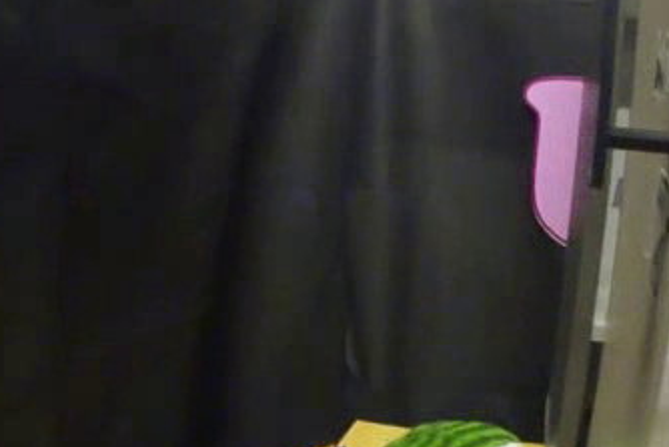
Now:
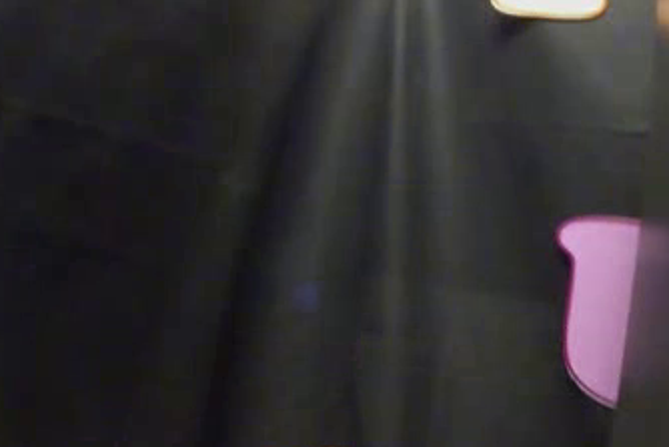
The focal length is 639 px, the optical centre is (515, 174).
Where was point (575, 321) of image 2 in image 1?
[541, 169]
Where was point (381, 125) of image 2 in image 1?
[367, 7]
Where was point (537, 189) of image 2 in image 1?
[506, 54]
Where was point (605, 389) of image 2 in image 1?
[561, 230]
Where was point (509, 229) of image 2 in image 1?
[481, 92]
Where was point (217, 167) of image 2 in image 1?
[227, 37]
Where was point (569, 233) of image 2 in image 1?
[534, 91]
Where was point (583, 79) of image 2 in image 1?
out of view
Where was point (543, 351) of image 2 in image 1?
[513, 198]
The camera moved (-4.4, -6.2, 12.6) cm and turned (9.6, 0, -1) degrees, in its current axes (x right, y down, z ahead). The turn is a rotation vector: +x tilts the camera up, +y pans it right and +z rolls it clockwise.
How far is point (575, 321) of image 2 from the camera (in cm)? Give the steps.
Same point in image 1: (541, 169)
Lens distortion: too large to triangulate
Depth ≈ 80.4 cm
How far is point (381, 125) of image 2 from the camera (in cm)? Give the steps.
Same point in image 1: (367, 7)
Lens distortion: too large to triangulate
Depth ≈ 90.9 cm
